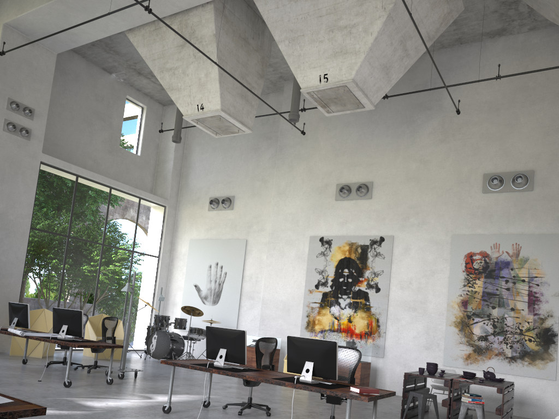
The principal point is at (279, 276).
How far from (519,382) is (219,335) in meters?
6.88

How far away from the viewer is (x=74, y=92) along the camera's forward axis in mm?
13957

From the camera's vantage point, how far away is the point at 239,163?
1539 cm

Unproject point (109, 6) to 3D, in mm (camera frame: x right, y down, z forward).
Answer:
(-3674, -5835, 10360)

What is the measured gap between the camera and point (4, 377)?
26.9ft

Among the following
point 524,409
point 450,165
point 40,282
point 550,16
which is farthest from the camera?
point 40,282

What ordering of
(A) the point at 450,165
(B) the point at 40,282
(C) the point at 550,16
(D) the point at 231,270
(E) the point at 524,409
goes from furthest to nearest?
(B) the point at 40,282, (D) the point at 231,270, (A) the point at 450,165, (E) the point at 524,409, (C) the point at 550,16

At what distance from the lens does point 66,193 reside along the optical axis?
104 ft

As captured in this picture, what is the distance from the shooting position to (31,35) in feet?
38.9

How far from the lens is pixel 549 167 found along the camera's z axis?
405 inches

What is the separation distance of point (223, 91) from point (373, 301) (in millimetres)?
6027

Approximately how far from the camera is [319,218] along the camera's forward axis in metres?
13.1

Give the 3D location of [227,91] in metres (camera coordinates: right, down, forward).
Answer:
(-1.13, -4.02, 10.47)

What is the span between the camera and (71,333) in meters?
8.57

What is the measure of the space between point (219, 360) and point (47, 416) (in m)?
2.22

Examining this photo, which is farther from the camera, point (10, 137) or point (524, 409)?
point (10, 137)

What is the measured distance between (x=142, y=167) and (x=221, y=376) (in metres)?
8.34

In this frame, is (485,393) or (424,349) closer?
(485,393)

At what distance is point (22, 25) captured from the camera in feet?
37.5

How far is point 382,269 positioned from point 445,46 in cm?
570

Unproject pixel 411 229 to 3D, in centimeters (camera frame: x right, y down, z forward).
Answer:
(322, -113, 1169)

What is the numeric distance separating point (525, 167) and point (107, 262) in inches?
1112

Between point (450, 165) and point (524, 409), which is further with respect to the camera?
point (450, 165)
